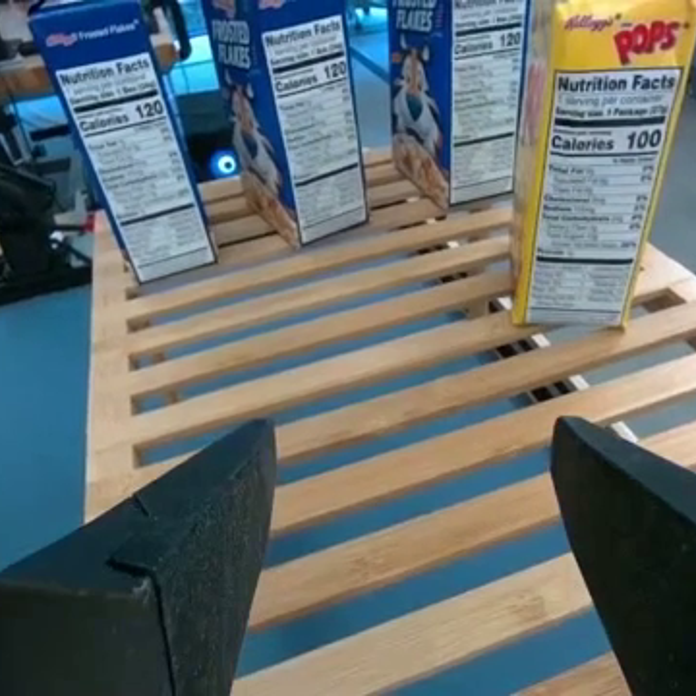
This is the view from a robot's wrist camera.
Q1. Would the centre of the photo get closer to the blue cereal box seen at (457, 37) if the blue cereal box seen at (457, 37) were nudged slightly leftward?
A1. yes

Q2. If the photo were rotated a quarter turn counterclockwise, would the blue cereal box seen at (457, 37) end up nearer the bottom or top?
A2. top

